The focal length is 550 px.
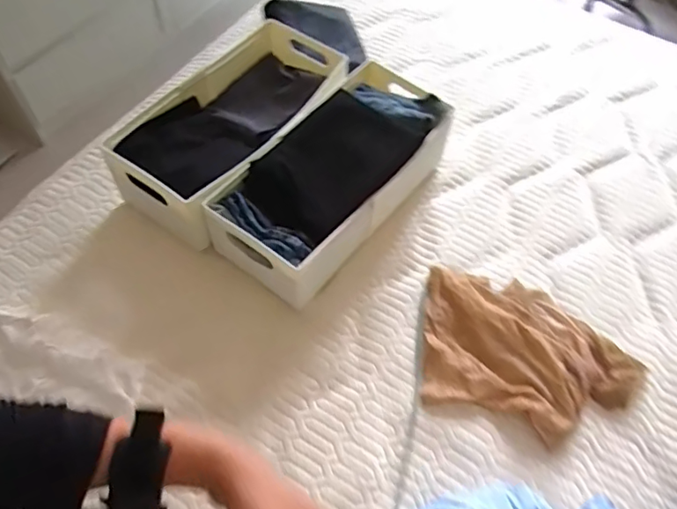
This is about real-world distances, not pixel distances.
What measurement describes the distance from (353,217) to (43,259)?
1.764ft

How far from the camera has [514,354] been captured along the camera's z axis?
0.862 meters

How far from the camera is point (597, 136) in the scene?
3.797 feet

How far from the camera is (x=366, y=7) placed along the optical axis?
1386mm

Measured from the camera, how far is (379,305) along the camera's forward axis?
91.8cm

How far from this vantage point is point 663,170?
3.658 feet

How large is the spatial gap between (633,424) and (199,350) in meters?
0.688

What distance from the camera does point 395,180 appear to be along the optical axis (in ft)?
2.919

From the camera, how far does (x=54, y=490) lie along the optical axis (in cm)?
38.2

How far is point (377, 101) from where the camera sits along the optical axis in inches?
39.03

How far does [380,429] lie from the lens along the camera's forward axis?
822mm

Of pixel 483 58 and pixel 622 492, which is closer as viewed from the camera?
pixel 622 492

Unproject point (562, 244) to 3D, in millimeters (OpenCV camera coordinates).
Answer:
(410, -19, 1006)

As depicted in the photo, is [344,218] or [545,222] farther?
[545,222]

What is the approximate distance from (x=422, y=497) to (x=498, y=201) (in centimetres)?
55.2

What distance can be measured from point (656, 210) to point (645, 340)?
291mm

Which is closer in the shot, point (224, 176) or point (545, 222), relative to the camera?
point (224, 176)

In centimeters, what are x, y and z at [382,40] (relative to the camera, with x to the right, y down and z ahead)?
(10.9, -52.7, 135.0)

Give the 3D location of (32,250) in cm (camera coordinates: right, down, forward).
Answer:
(-52.5, -0.7, 95.5)

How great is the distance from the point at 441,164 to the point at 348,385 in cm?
47.5

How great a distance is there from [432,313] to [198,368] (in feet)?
1.297

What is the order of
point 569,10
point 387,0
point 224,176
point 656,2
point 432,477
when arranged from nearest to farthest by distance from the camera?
point 432,477 < point 224,176 < point 387,0 < point 569,10 < point 656,2

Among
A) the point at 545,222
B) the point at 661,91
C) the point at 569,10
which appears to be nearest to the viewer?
the point at 545,222
